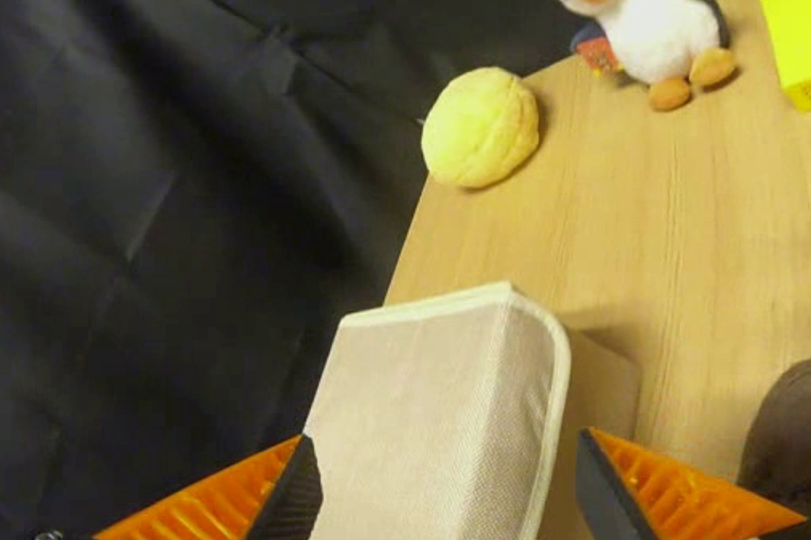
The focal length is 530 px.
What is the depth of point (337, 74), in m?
1.05
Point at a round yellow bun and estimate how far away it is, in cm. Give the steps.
Location: (481, 133)
Edges: (423, 127), (537, 127)
Apparent span = 537 − 423 = 114 px
Physical span ≈ 14.3 cm
Distance = focal length × physical span ÷ apparent span = 530 × 14.3 ÷ 114 = 66.5 cm
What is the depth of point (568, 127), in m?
0.63
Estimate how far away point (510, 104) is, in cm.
61.0
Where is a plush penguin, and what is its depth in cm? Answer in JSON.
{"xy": [653, 10], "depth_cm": 45.5}
